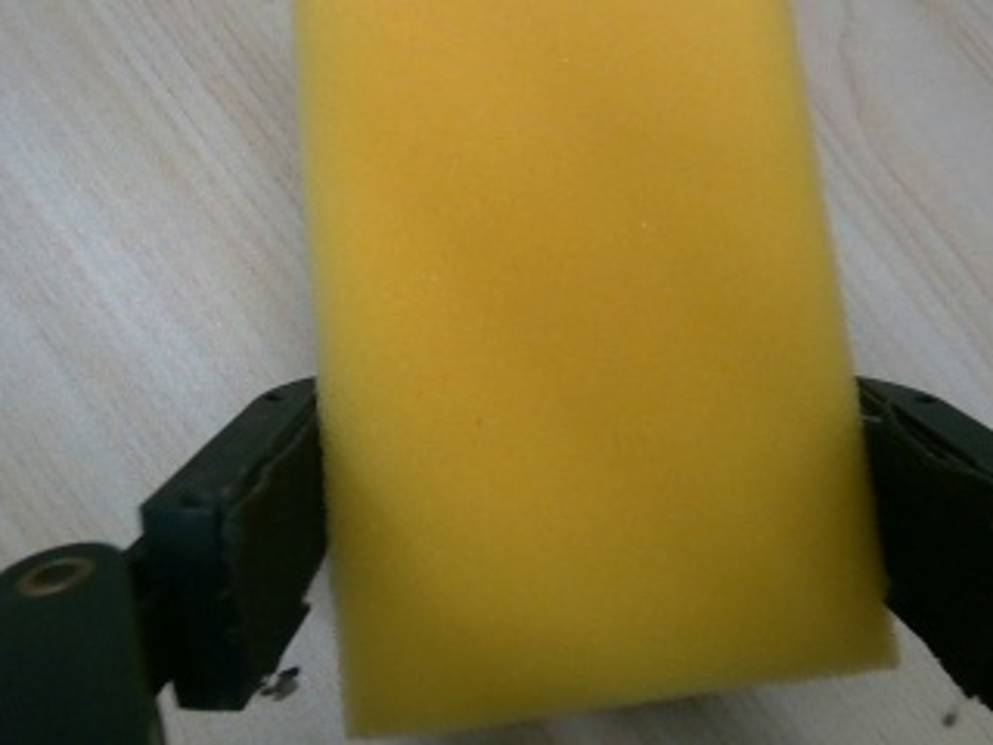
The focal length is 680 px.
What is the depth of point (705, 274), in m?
0.084
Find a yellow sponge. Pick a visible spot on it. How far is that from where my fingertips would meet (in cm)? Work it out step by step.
Where the fingertips would meet: at (582, 411), depth ≈ 11.2 cm
Yellow sponge: at (606, 547), depth ≈ 8.1 cm
Forward = object depth - fingertip depth = 8.1 - 11.2 = -3.1 cm
Right of the fingertips ≈ 0.0 cm
Down from the fingertips ≈ 1.5 cm
Straight-line distance = √(forward² + right² + down²) = √((-3.1)² + 0.0² + 1.5²) = 3.4 cm
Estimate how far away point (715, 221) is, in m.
0.085
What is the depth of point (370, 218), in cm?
8.5
